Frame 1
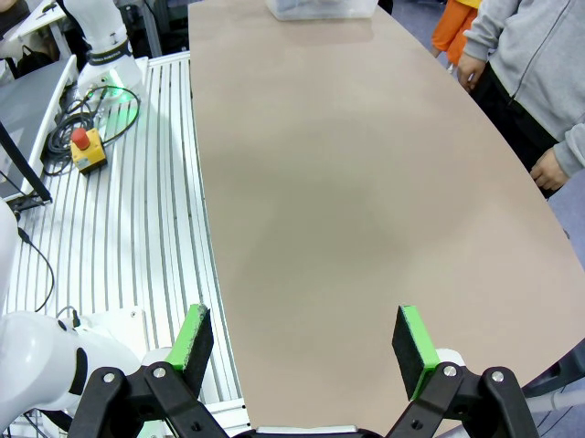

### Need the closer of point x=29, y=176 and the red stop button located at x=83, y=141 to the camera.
point x=29, y=176

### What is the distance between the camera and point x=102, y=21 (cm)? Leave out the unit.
60.8

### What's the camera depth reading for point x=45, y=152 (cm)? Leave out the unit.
69.3

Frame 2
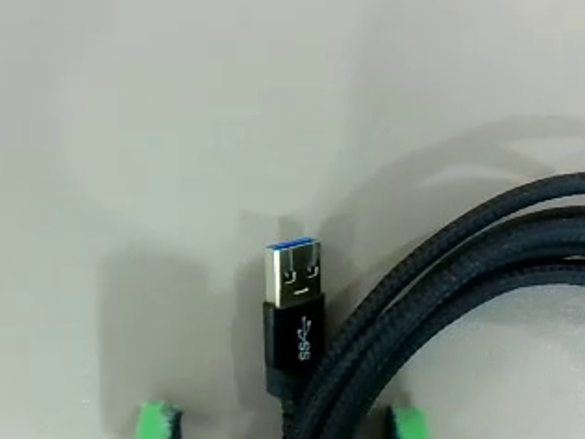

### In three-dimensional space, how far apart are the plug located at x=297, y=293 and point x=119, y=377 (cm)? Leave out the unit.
4.9

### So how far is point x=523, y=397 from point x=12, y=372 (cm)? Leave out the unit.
12.4

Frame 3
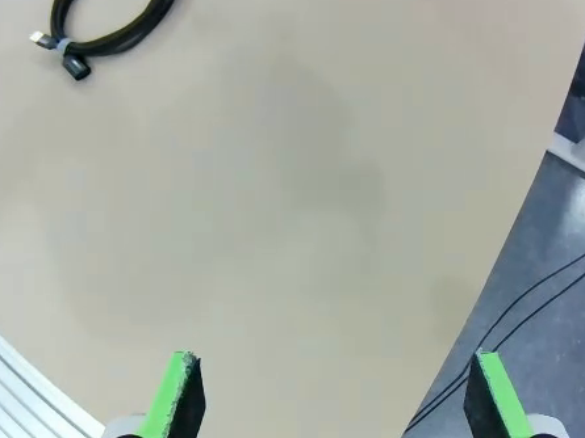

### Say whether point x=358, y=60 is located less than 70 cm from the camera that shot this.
yes

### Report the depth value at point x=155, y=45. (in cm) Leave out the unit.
40.5

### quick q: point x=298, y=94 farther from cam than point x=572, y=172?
no

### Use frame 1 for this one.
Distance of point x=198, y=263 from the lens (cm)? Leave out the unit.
57.3

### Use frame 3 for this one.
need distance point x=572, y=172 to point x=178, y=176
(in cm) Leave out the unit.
117.1

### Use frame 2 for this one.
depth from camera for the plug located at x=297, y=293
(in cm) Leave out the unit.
13.5

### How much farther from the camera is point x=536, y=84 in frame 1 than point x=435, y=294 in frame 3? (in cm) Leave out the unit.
26.9

